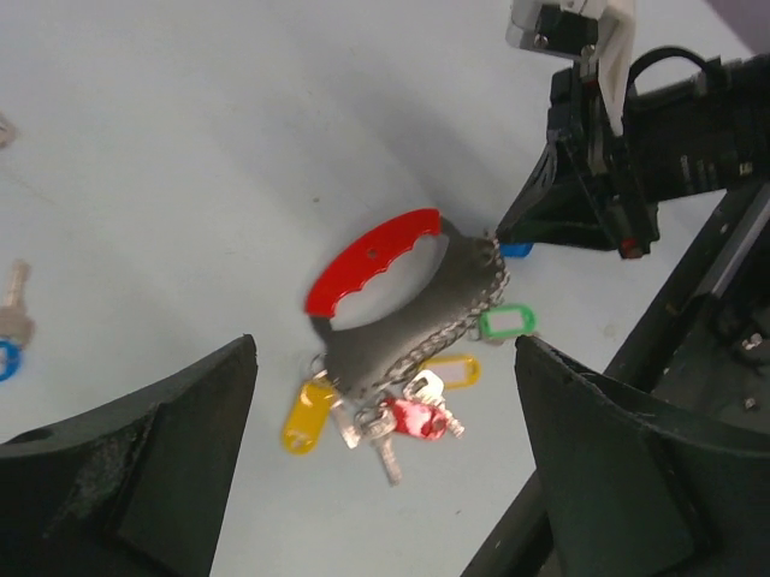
### Suppose a gust pushed the silver key @ (17, 327) rightward in the camera's view. Would that bring it nearer to the red curved handle @ (369, 255) side to side?
yes

### For a person standing opposite the camera and facing it, which side of the red curved handle @ (369, 255) is the silver key @ (17, 327) on from their point of view, left or right?
right

